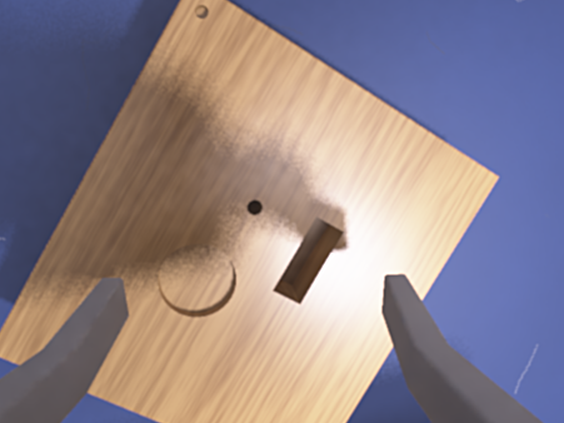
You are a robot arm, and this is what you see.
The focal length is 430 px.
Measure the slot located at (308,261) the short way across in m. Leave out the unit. 0.012
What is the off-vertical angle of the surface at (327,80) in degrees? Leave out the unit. 90
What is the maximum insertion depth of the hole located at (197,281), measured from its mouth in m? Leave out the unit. 0.004
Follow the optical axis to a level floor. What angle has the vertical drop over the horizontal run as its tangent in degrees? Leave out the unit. 75
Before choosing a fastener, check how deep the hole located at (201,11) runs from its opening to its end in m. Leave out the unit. 0.004
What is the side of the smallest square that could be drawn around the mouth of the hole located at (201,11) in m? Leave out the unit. 0.004
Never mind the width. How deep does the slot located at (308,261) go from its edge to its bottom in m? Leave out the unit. 0.018
